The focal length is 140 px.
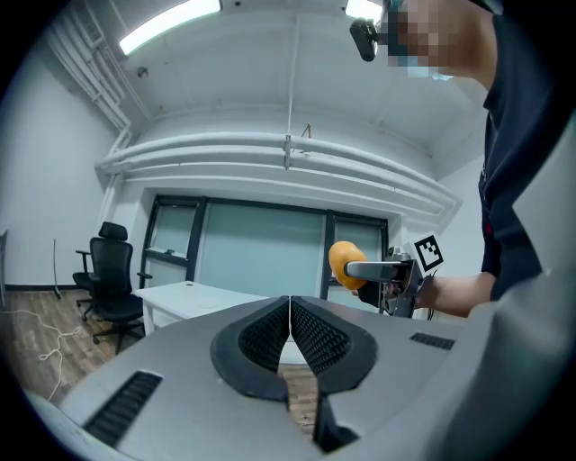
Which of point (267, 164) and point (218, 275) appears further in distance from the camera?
point (218, 275)

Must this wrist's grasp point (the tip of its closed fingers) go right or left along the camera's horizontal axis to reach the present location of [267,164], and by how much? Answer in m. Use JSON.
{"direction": "left", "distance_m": 0.222}

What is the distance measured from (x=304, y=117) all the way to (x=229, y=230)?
79.27 inches

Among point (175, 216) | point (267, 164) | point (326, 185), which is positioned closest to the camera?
point (267, 164)

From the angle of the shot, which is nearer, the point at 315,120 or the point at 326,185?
the point at 326,185

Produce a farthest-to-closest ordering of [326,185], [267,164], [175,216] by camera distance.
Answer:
[175,216] → [326,185] → [267,164]

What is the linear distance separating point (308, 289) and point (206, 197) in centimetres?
185.9

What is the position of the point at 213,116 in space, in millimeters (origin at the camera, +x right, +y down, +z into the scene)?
(-1184, -1776, 1610)

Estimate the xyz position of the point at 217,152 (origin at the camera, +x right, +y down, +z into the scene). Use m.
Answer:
(-0.711, -0.762, 1.154)

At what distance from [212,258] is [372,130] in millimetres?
3216

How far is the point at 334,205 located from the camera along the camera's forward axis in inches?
63.94

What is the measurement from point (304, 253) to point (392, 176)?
1.43m

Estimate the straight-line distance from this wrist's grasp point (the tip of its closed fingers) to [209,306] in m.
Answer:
0.95

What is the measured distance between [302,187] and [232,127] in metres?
1.38

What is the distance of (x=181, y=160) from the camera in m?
1.20

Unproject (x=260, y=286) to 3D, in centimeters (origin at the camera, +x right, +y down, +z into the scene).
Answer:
(-35.8, 72.8, 161.6)

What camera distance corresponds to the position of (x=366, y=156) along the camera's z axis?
1.05 metres

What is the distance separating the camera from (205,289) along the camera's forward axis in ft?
3.51

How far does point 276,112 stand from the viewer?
1.68m

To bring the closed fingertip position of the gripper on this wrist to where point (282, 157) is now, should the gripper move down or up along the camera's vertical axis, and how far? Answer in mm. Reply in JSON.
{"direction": "up", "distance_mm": 735}

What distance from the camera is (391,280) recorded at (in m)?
0.19

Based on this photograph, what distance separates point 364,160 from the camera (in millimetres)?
1081

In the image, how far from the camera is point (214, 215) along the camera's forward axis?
1752 millimetres

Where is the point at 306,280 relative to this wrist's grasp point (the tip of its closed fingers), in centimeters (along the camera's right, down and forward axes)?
(21.6, 60.7, 156.3)

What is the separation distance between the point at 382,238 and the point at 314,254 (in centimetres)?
110.6

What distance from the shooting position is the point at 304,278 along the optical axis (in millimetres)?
1676
